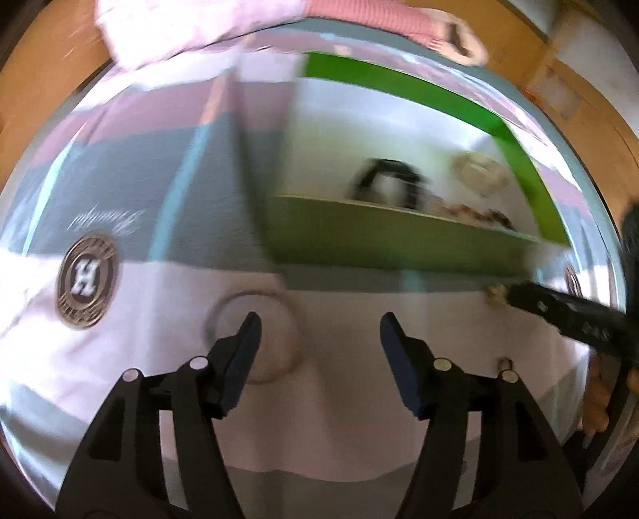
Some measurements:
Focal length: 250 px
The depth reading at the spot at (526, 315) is 183 mm.
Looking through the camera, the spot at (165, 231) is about 157 mm away.
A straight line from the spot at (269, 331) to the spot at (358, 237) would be 77 mm long.
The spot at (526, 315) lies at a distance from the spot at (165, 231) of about 344 mm.
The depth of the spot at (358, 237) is 131 mm.
